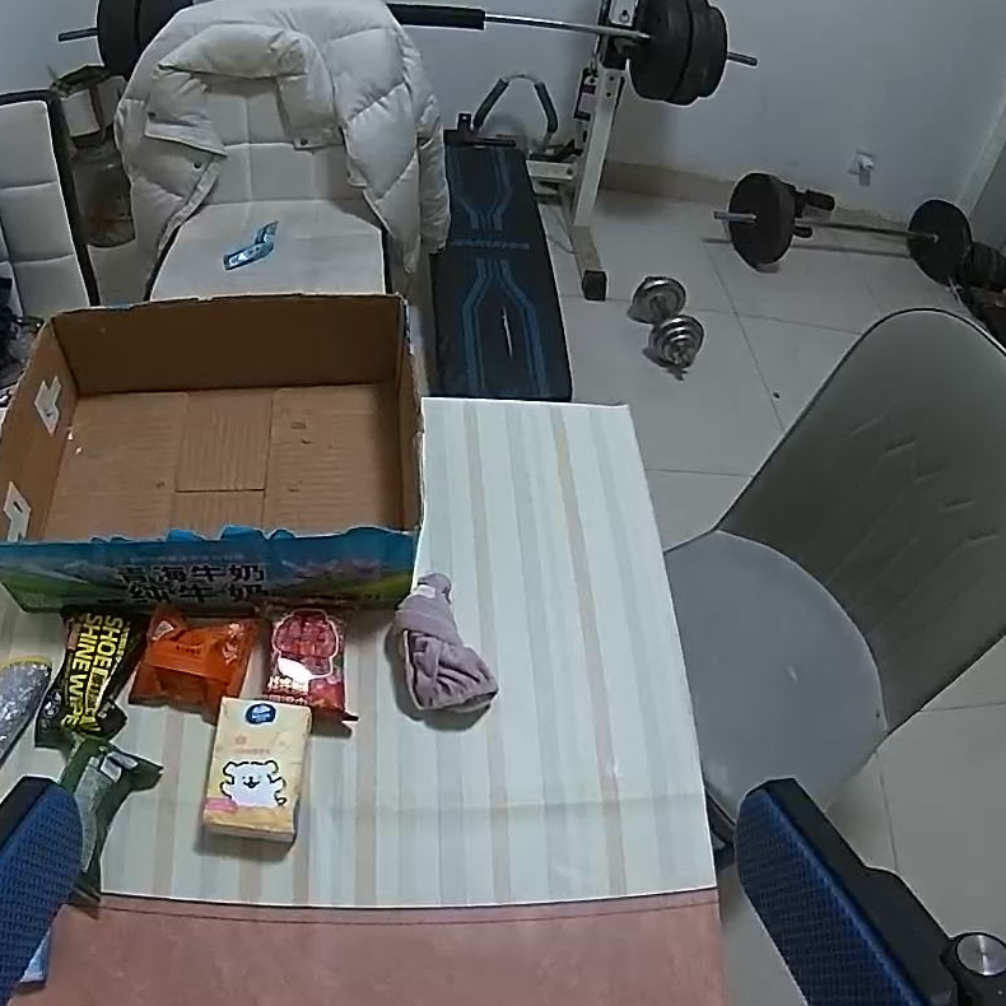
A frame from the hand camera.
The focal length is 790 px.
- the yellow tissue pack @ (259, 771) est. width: 6.4 centimetres
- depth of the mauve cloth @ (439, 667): 54.3 centimetres
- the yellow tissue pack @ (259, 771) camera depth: 49.2 centimetres
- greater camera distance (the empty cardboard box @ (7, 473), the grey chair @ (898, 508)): the grey chair
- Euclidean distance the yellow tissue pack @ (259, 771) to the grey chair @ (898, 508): 79.1 centimetres
